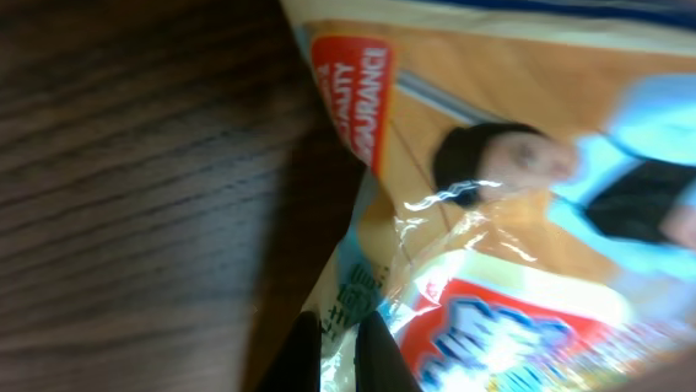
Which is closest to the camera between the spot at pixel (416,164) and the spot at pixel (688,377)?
The spot at pixel (416,164)
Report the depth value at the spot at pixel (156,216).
11.3 centimeters
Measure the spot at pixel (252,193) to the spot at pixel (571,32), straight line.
10.1 centimeters
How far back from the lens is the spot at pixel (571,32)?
11.3 centimeters
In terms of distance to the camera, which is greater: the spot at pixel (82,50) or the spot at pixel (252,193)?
The spot at pixel (252,193)
